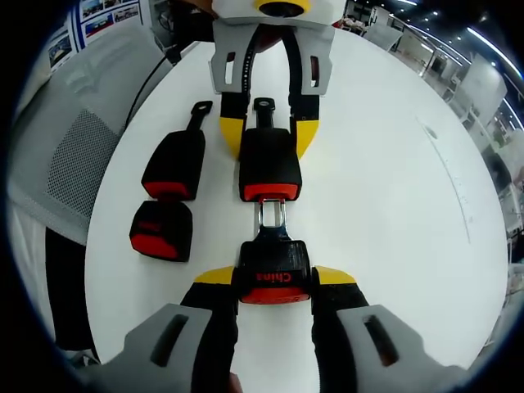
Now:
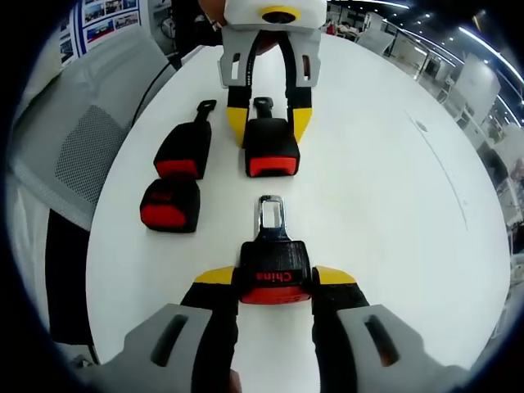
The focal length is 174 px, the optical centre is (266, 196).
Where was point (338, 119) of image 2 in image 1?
[346, 126]
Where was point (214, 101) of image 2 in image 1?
[210, 103]
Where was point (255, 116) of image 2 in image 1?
[253, 124]
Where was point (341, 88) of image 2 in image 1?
[350, 89]
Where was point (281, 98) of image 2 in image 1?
[283, 104]
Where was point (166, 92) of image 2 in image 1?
[161, 91]
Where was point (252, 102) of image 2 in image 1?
[251, 106]
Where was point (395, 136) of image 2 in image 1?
[405, 145]
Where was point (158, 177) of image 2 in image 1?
[147, 197]
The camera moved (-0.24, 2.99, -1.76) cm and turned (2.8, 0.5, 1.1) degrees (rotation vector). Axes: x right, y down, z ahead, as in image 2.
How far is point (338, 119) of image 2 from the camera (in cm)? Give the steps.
Match in image 1: (346, 126)
Lens distortion: too large to triangulate
Depth by eye ≈ 24.6 cm
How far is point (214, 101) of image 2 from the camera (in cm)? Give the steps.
Match in image 1: (210, 103)
Lens distortion: too large to triangulate
Depth by eye ≈ 23.4 cm
